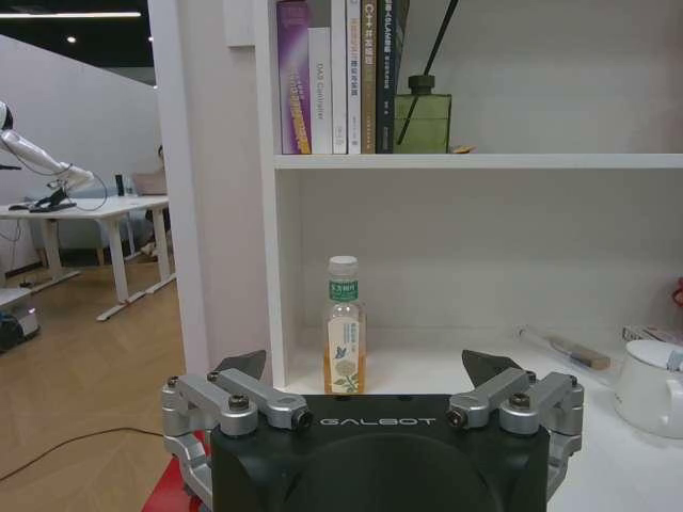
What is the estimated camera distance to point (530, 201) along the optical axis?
0.792 meters

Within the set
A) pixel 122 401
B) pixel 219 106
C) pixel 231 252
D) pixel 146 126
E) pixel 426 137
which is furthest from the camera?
pixel 146 126

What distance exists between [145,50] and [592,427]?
21.688ft

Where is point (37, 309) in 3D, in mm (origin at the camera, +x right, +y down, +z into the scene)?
(-2201, 360, 3020)

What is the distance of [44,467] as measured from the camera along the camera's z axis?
152.2 cm

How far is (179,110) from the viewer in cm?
77.7

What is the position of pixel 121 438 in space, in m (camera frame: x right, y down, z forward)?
(-0.881, 0.714, 1.665)

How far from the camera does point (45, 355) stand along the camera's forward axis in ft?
7.674

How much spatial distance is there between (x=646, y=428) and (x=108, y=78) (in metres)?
5.705

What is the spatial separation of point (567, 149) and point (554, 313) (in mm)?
320

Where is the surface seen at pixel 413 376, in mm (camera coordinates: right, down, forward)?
(115, 187, 677)

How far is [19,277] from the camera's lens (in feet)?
12.152

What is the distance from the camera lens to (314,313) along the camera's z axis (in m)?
0.862

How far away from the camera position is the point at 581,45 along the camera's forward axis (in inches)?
28.54

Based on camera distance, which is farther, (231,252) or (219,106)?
(231,252)

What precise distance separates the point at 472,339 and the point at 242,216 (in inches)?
19.98

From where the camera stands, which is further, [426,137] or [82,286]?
[82,286]

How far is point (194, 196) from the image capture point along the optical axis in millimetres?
819

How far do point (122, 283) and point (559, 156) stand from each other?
3112mm

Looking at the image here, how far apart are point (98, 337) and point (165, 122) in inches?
88.57

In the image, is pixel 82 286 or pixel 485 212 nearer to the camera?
pixel 485 212

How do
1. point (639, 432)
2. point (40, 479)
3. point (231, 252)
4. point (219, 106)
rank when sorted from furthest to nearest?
point (40, 479)
point (231, 252)
point (219, 106)
point (639, 432)

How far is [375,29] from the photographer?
22.12 inches
